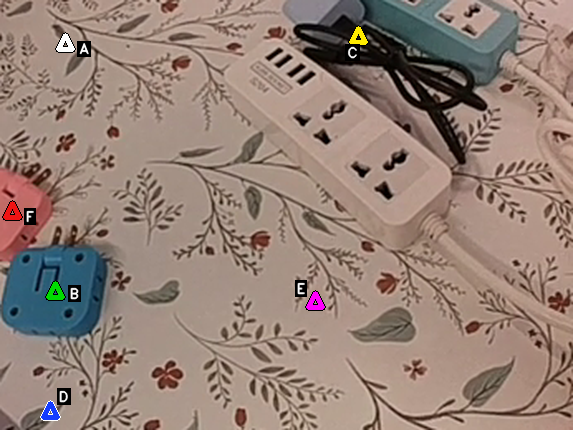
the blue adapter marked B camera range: 12.5 inches
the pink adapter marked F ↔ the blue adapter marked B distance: 3.0 inches
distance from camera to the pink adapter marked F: 13.8 inches
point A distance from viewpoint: 17.8 inches
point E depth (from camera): 12.0 inches
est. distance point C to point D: 11.9 inches
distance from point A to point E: 12.7 inches
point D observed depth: 11.6 inches
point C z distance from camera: 14.0 inches
